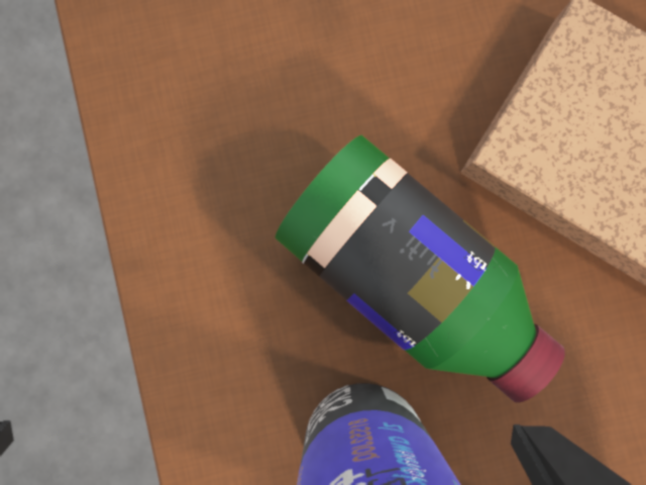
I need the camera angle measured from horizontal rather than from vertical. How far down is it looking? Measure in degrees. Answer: 86°
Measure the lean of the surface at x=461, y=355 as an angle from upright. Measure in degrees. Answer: 43°
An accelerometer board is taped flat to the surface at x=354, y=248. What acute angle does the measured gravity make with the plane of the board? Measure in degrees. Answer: 66°
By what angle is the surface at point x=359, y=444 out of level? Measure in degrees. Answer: 90°
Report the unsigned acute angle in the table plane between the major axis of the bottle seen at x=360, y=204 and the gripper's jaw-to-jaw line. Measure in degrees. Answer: 40°
